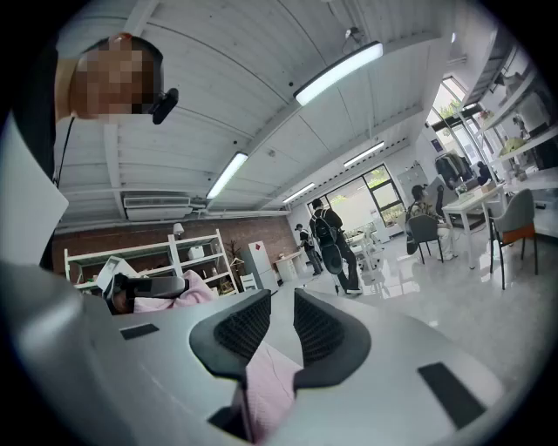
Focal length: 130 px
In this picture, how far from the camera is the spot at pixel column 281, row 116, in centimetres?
Depth: 162.1 centimetres.
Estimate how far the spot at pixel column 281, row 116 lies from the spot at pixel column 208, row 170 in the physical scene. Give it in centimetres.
Approximately 167.2 centimetres.
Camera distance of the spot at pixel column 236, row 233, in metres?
Close to 4.204 metres.
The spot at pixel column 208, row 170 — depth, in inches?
I'd say 90.4 inches.
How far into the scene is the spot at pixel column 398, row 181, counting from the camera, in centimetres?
I'd estimate 373.6 centimetres.
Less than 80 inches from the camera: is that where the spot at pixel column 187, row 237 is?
No
